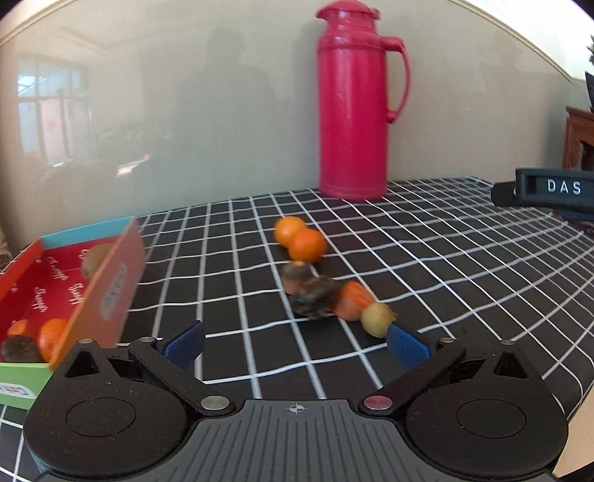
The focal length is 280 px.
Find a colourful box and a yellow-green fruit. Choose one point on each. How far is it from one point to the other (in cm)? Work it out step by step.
Colourful box: at (100, 293), depth ≈ 17.7 cm
Yellow-green fruit: at (376, 319), depth ≈ 18.7 cm
Offset in the image plane ≈ 21.1 cm
Depth offset = 18.7 - 17.7 = 1.0 cm
Total distance = √(offset in the image plane² + depth offset²) = √(21.1² + 1.0²) = 21.1 cm
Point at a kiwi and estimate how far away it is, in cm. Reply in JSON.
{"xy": [94, 260], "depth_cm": 23.3}
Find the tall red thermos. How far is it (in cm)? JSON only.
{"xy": [356, 101], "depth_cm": 39.6}
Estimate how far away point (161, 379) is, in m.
0.066
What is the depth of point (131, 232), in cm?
26.8
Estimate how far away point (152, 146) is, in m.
0.443
